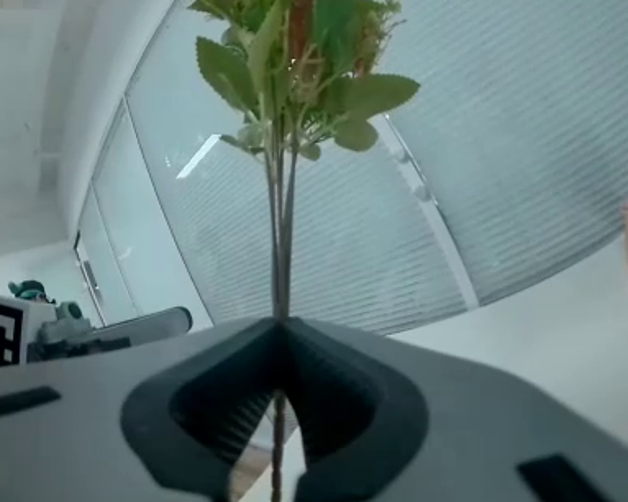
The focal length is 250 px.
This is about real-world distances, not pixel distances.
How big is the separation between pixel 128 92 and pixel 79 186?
1540 mm

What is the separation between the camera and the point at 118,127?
3.837 feet

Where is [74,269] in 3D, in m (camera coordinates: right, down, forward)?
(-3.419, 0.473, 2.689)

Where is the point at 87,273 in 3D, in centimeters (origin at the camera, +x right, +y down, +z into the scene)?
(-302.1, 46.8, 260.8)

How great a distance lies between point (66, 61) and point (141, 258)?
2.13m

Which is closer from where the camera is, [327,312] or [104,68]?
[327,312]

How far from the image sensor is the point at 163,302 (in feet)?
4.68

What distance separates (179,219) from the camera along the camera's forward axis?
3.565ft

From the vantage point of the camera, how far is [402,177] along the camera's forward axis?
619 mm

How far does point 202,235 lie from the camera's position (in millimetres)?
1039

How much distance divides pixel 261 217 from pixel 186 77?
721mm

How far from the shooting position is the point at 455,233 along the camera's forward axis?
60.4 cm

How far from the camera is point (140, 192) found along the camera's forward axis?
47.84 inches

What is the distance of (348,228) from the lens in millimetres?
737

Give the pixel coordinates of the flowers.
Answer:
(295, 43)

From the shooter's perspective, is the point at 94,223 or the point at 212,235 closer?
the point at 212,235

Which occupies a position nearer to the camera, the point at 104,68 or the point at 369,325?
the point at 369,325

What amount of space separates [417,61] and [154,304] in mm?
1885
